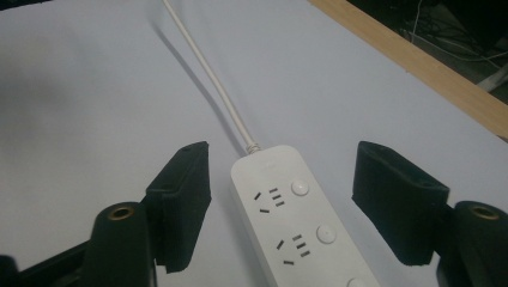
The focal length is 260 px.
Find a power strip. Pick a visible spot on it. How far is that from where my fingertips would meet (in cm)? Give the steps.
Where the fingertips would meet: pixel (274, 158), depth: about 11.2 cm
Power strip: pixel (309, 256), depth: about 19.1 cm
Forward = object depth - fingertip depth = 19.1 - 11.2 = 7.9 cm
Right of the fingertips: about 3.2 cm
Down from the fingertips: about 7.7 cm
Distance = sqrt(forward^2 + right^2 + down^2) = sqrt(7.9^2 + 3.2^2 + 7.7^2) = 11.5 cm
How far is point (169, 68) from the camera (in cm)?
33.8
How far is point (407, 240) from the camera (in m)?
0.073
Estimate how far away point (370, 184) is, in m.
0.090
